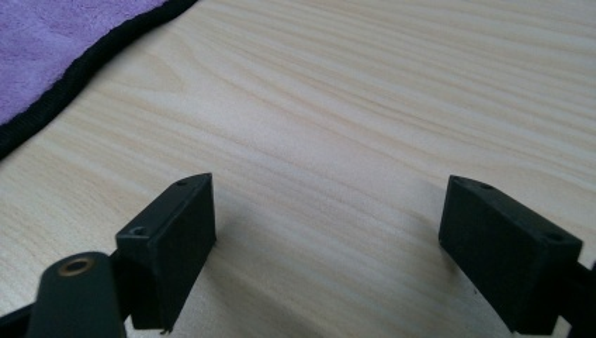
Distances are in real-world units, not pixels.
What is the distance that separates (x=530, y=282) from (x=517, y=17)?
16.0 cm

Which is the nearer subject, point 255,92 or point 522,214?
point 522,214

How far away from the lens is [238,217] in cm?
10.7

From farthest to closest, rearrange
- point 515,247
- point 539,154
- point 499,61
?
point 499,61, point 539,154, point 515,247

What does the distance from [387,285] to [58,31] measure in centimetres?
18.9

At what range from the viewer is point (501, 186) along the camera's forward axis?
0.112m

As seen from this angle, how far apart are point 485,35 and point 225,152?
0.466 ft

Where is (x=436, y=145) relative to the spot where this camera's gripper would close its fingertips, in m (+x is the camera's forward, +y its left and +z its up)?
(0.009, -0.046, 0.016)

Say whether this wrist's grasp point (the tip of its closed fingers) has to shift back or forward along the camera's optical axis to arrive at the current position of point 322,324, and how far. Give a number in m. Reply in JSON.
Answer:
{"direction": "back", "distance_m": 0.022}

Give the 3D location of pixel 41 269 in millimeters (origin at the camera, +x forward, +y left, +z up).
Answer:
(98, 83, -33)

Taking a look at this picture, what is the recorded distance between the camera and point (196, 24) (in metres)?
0.159

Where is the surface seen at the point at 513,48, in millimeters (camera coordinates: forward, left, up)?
(149, -106, 59)

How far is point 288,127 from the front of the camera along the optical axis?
4.96 inches

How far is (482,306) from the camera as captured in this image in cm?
9.3

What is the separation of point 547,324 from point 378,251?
0.151 ft

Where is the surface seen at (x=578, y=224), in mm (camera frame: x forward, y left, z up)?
(105, -97, -19)

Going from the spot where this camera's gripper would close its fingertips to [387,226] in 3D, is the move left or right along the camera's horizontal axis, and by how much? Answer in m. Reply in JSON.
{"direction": "right", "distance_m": 0.022}

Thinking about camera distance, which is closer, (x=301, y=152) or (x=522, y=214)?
(x=522, y=214)

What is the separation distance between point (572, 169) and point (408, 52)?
83mm

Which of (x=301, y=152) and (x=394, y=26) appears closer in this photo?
(x=301, y=152)

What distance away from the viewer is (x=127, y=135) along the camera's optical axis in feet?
0.406

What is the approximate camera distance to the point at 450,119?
12.8 centimetres

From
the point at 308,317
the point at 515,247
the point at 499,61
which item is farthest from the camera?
the point at 499,61

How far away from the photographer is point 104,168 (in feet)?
0.382

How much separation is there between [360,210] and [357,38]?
9.2 cm

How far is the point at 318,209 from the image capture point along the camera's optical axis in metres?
0.109

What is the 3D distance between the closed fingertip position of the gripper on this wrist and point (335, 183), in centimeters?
0.5
